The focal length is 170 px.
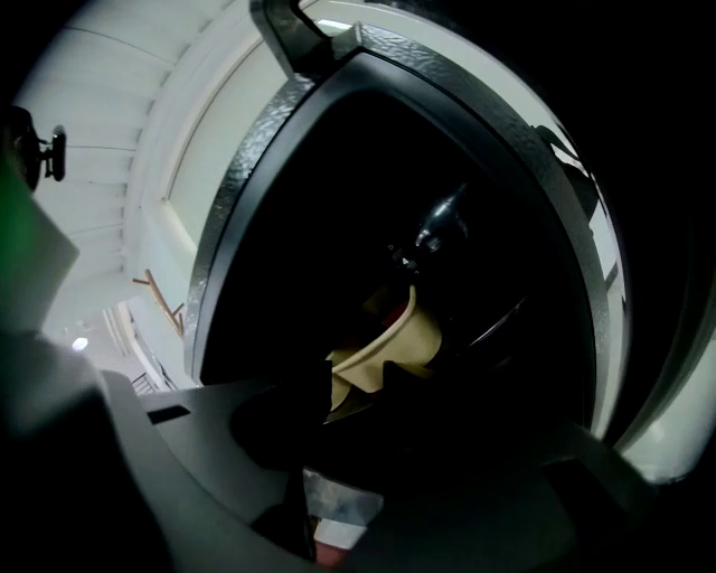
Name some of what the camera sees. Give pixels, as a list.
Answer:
- beige container [385, 347]

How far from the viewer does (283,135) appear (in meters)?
0.06

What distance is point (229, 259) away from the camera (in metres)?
0.08

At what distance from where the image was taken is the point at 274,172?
6.2 centimetres

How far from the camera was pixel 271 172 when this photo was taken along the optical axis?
6.2cm
